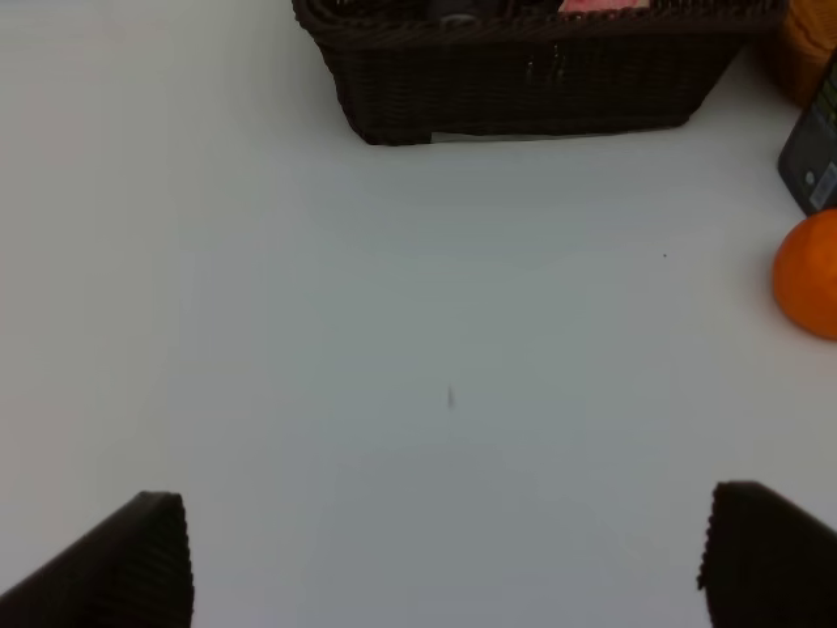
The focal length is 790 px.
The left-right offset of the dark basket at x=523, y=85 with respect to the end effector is 6.1 cm to the right.
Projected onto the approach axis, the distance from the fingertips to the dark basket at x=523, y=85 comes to 41.9 cm.
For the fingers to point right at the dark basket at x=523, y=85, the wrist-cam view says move up.
